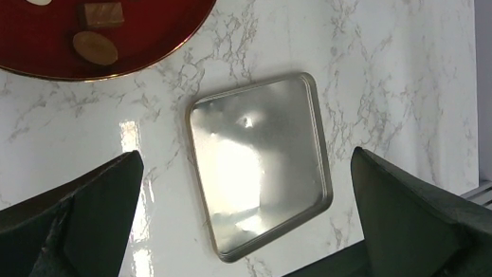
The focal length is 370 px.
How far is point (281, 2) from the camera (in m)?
0.456
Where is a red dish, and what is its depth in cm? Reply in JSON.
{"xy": [18, 36], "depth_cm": 29.3}
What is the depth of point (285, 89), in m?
0.460
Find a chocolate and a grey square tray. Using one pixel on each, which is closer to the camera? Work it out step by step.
Chocolate: pixel (96, 15), depth ≈ 31.2 cm
Grey square tray: pixel (258, 138), depth ≈ 43.7 cm
Depths: 31.2 < 43.7
Answer: chocolate
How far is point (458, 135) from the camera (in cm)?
72.4
